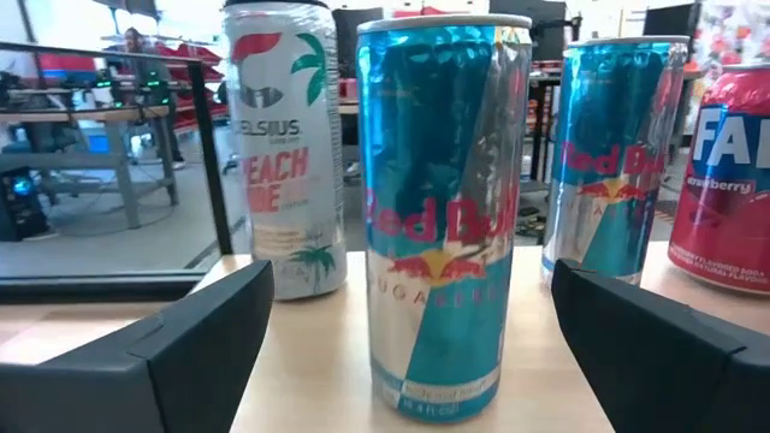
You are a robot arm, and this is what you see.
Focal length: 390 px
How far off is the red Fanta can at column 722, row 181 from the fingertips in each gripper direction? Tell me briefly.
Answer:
You'd move 6.7 inches right, 0.0 inches up and 4.1 inches forward.
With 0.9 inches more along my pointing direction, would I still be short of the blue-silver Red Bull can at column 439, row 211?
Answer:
No.
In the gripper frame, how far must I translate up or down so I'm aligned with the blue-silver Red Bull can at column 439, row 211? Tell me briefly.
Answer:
It's 0.7 inches up.
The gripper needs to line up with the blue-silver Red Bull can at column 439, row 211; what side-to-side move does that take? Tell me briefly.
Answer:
0.2 inches right, approximately.
